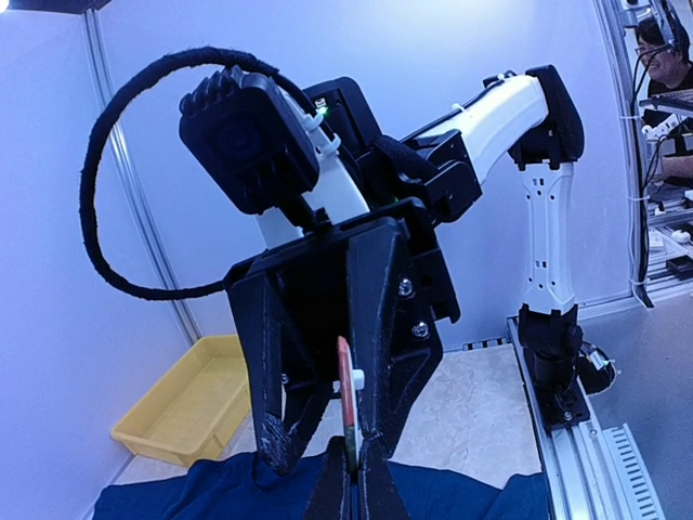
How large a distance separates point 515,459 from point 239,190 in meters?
0.477

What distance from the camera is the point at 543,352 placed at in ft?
1.539

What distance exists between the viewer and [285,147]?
0.124 metres

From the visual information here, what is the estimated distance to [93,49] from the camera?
660 mm

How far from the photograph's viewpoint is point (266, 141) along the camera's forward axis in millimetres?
122

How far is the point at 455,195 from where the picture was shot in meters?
0.254

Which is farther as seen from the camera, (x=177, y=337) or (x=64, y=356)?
(x=177, y=337)

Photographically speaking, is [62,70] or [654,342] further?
[62,70]

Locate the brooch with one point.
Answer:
(347, 395)

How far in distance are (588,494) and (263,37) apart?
0.866 meters

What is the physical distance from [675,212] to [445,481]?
41.50 inches

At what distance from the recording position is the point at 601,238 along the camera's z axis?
62.6 centimetres

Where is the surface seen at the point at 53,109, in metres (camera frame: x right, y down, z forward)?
(-0.596, -0.305, 0.573)

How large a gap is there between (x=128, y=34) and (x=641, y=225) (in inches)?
44.95

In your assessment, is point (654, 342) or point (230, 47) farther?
point (230, 47)

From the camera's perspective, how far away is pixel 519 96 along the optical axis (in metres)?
0.330

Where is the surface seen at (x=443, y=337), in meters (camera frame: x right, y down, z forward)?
(0.201, 0.161, 0.776)

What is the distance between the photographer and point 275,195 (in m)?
0.137
